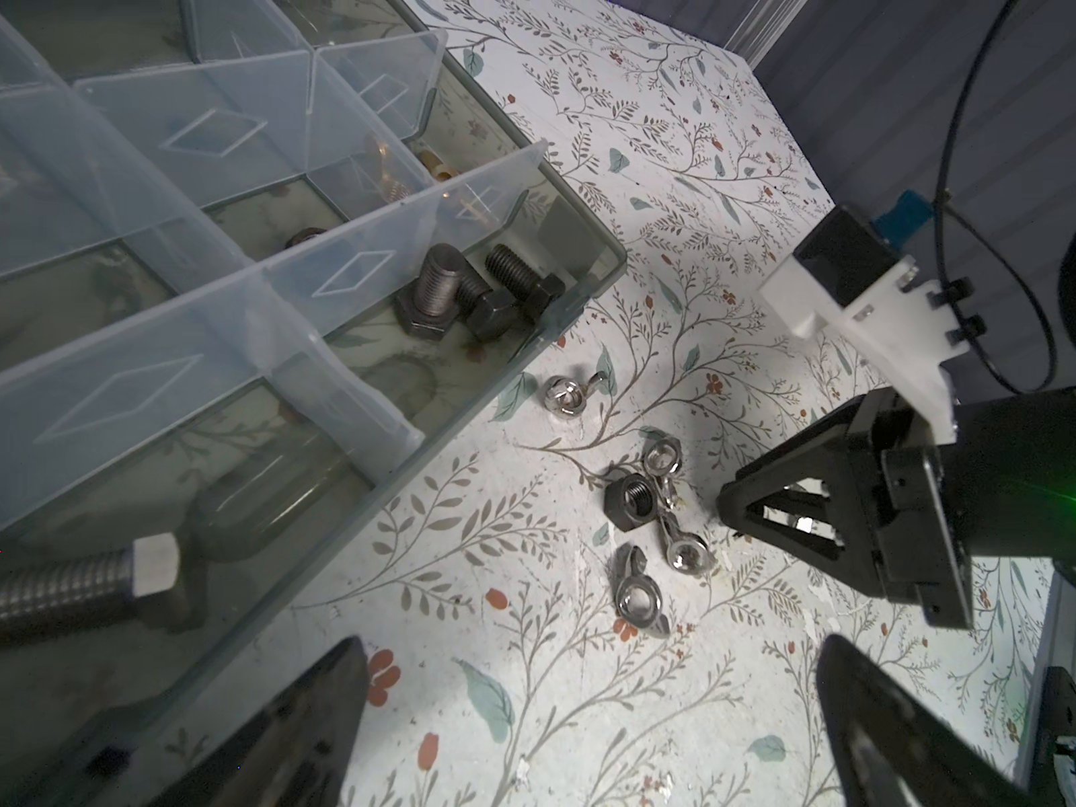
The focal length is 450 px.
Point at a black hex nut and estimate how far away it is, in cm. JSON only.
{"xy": [629, 494], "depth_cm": 22.9}
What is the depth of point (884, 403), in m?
0.19
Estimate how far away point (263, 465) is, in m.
0.15
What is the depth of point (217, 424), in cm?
15.3
